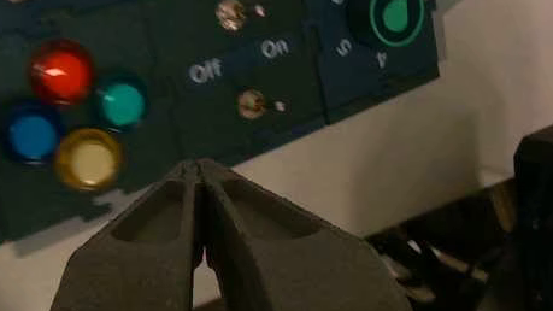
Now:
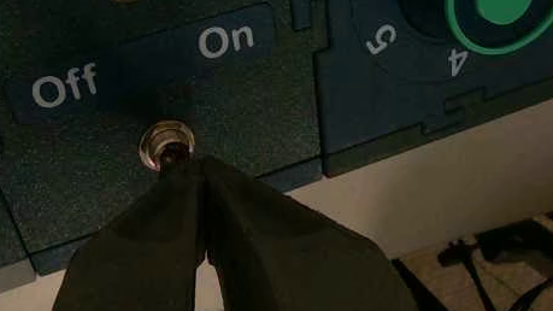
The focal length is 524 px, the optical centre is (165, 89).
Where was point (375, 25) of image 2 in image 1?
[340, 39]
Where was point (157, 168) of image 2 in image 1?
[247, 116]
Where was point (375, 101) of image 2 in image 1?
[346, 81]
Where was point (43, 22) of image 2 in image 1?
[197, 39]
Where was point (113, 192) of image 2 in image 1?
[226, 131]
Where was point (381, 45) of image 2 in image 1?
[344, 50]
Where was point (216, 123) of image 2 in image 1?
[272, 92]
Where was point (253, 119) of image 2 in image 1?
[289, 90]
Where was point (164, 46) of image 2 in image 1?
[247, 51]
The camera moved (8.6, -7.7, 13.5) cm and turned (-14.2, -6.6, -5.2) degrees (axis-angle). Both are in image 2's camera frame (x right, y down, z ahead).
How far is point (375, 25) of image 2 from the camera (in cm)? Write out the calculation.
Match in image 1: (340, 39)
Lens distortion: small
Corrected for the turn = (340, 39) rotated by (14.2, 6.6, 5.2) degrees = (433, -83)
Shift in y = -83 - 25 = -108 px
Pixels from centre = -83 - 89 = -172 px
Depth = (focal length · move down - pixels from centre · move ahead) / shift = (524 · (-7.7) - (-172) · 13.5) / (-108) = (-4034.8 - (-2322)) / (-108) = -1712.8 / (-108) = 15.9 cm
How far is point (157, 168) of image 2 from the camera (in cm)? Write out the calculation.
Match in image 1: (247, 116)
Lens distortion: small
Corrected for the turn = (247, 116) rotated by (14.2, 6.6, 5.2) degrees = (316, -6)
Shift in y = -6 - 168 = -174 px
Pixels from centre = -6 - 89 = -95 px
Depth = (focal length · move down - pixels from centre · move ahead) / shift = (524 · (-7.7) - (-95) · 13.5) / (-174) = (-4034.8 - (-1282.5)) / (-174) = -2752.3 / (-174) = 15.8 cm
